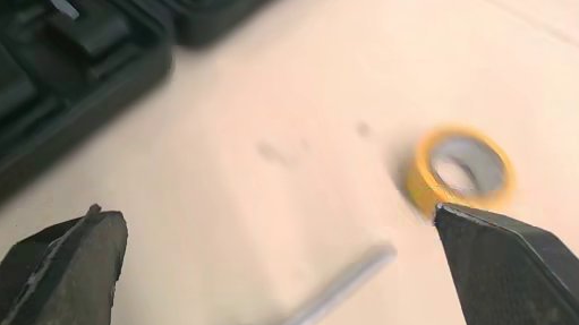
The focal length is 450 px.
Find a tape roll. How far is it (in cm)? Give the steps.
Pixel: (462, 146)
Opposite edges: (406, 177), (509, 161)
Size in pixels = √((509 - 406)² + (177 - 161)²) = 104 px
Real size ≈ 4.9 cm
Depth = focal length · real size / size in pixels = 450 · 4.9 / 104 = 21.2 cm
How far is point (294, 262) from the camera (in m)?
0.191
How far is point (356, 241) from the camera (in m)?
0.198
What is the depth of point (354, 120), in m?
0.230
